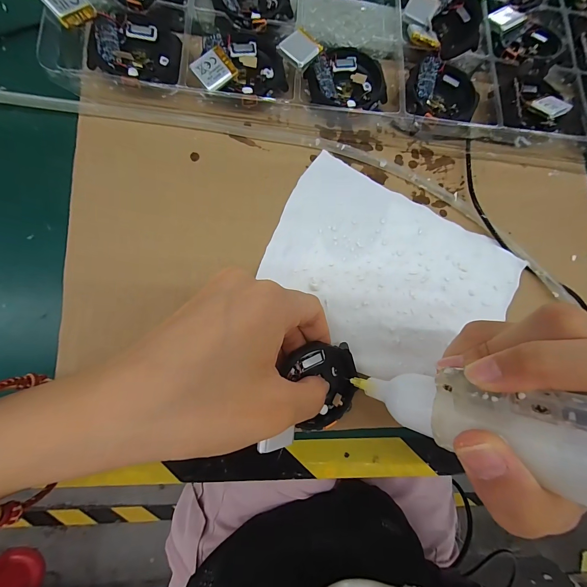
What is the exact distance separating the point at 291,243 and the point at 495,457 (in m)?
0.15

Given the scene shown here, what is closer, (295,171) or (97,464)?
(97,464)

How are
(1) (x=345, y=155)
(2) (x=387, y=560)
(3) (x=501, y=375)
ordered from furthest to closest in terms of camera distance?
(2) (x=387, y=560) → (1) (x=345, y=155) → (3) (x=501, y=375)

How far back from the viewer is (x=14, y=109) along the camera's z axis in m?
0.18

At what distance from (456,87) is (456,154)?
0.153 ft

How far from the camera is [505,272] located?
207 mm

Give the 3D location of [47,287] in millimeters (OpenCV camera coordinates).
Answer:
(-147, -4, 174)

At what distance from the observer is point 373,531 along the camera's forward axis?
27.6 cm

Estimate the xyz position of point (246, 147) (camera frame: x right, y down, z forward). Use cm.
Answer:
(-3.1, -9.9, 19.7)

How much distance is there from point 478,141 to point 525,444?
216 millimetres

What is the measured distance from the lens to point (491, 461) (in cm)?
9.4

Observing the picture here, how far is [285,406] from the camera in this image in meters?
0.12

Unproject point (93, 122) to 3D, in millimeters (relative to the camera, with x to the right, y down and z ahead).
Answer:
(-127, -109, 185)

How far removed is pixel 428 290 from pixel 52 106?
0.883 ft

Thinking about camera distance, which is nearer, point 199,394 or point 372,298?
point 199,394

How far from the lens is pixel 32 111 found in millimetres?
184

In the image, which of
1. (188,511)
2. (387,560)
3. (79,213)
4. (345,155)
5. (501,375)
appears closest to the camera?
(501,375)

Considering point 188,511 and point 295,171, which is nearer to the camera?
point 295,171

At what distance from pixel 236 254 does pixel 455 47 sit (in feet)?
0.74

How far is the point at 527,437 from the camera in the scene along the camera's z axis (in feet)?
0.31

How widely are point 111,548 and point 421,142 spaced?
3.767 feet

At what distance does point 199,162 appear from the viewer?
0.19 metres

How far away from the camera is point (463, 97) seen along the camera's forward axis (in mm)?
211
